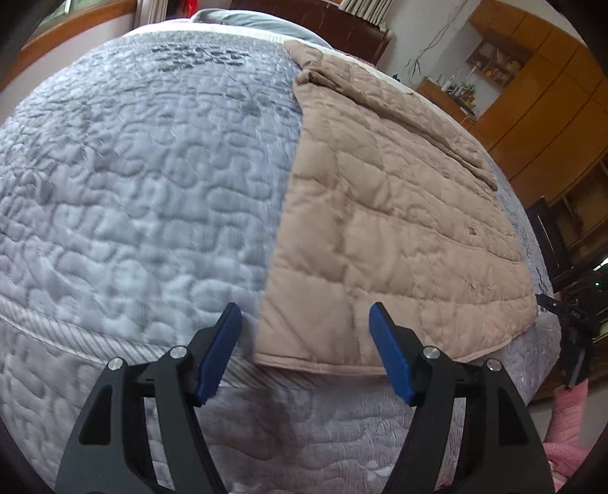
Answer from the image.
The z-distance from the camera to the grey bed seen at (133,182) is 12 cm.
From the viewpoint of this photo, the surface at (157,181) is 12 cm away.
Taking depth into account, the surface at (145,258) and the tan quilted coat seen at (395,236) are 16 cm apart.
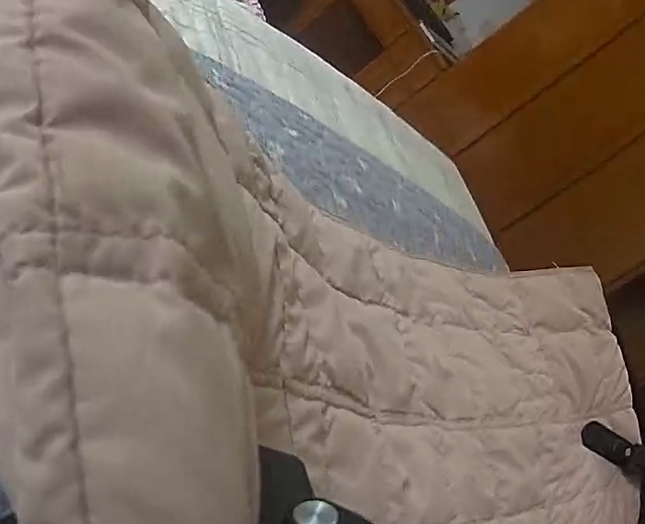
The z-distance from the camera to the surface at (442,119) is 222 cm.
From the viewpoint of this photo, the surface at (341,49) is 265 cm away.
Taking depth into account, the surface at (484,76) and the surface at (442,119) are 25 cm apart.
